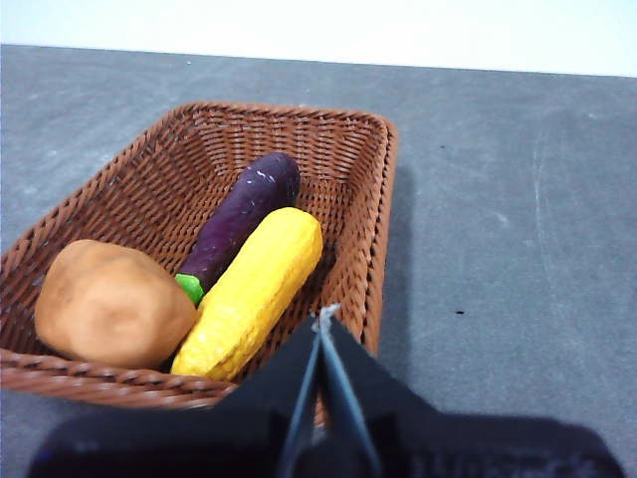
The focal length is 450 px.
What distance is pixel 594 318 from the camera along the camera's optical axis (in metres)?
0.28

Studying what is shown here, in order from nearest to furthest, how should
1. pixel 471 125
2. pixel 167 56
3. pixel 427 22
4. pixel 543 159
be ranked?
pixel 543 159 < pixel 471 125 < pixel 427 22 < pixel 167 56

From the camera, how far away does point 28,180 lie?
0.41 meters

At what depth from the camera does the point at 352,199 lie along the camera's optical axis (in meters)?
0.37

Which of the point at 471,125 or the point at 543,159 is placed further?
the point at 471,125

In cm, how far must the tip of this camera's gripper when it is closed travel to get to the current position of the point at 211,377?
9.0

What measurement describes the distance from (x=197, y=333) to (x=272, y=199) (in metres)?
0.12

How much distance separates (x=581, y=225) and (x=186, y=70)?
564 mm

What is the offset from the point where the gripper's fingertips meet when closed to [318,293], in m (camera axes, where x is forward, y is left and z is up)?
(0.158, 0.005, -0.010)

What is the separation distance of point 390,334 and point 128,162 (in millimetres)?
213

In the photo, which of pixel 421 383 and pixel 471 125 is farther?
pixel 471 125

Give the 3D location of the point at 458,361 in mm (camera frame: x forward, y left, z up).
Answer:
(259, -76, -72)

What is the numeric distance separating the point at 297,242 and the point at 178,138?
17.5cm

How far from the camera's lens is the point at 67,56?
0.71m

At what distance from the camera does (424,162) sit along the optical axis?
1.467 ft

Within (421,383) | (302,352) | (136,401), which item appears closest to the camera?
(302,352)

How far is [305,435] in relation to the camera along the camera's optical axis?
0.311 ft

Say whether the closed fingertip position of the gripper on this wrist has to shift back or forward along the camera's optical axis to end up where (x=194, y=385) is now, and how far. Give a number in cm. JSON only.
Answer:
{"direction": "forward", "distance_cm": 3.8}

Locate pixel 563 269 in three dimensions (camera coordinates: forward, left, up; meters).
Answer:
(0.322, -0.169, -0.023)

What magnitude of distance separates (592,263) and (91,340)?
1.060ft

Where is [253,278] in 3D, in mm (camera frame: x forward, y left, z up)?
(234, 38, -21)

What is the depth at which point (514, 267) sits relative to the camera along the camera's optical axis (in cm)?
32.4

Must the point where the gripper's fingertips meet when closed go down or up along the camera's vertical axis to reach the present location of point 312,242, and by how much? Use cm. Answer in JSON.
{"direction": "up", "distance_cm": 2.3}

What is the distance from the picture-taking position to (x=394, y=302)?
11.65 inches

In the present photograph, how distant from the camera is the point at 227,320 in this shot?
8.37 inches

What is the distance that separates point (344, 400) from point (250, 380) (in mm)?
19

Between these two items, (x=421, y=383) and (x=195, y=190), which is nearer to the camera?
(x=421, y=383)
